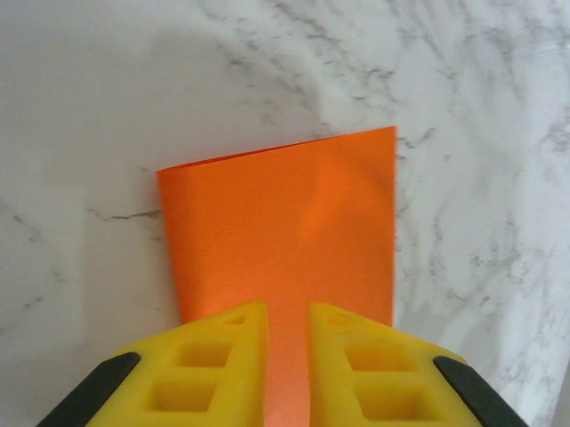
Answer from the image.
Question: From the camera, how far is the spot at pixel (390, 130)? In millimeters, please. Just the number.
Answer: 134

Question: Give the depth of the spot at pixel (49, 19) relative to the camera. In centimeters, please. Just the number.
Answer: 6.5

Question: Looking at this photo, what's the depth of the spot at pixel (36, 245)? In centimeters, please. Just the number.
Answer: 7.0

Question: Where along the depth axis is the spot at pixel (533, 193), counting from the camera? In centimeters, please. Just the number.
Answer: 26.1

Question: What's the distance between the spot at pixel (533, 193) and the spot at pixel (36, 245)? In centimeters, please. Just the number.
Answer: 30.6

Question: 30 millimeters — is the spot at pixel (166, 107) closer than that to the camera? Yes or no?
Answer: No.

